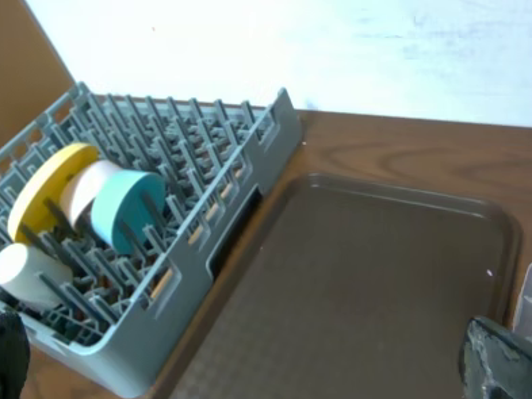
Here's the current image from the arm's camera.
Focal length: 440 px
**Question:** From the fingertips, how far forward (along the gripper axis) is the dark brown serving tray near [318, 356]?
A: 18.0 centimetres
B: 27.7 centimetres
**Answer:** B

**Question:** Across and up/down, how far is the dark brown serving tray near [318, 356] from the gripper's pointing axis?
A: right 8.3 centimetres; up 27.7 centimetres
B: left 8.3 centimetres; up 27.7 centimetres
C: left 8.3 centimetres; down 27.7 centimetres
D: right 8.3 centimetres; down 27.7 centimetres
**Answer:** D

